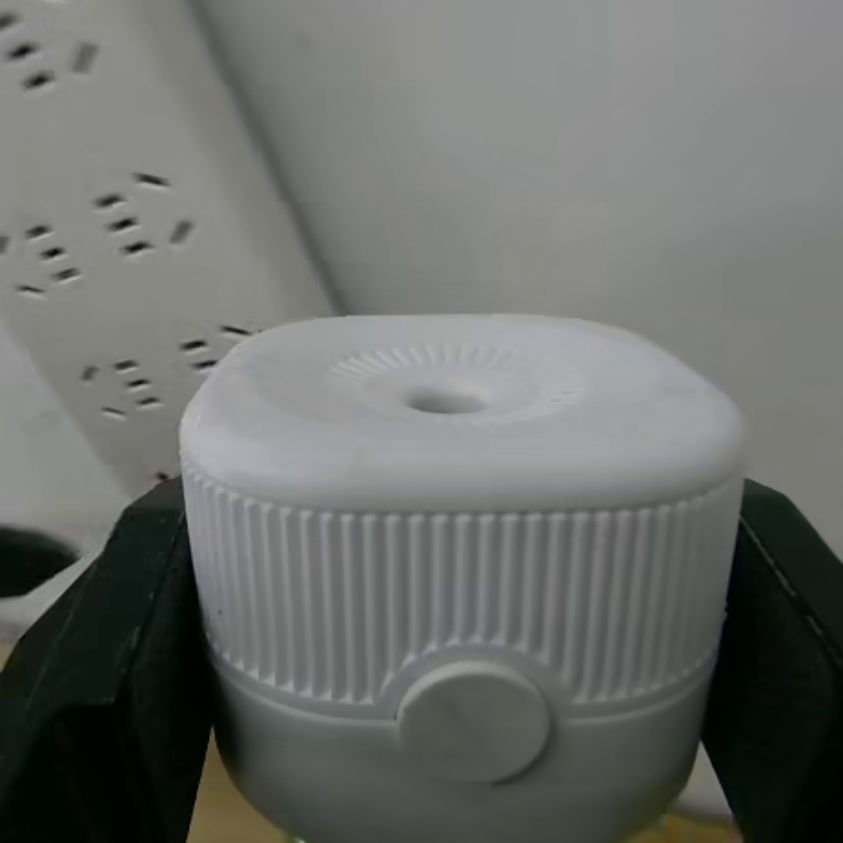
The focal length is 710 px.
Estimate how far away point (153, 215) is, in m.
0.170
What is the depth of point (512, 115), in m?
0.167
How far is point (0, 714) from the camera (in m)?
0.056
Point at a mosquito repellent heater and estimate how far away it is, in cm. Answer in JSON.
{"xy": [461, 519], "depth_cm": 5.7}
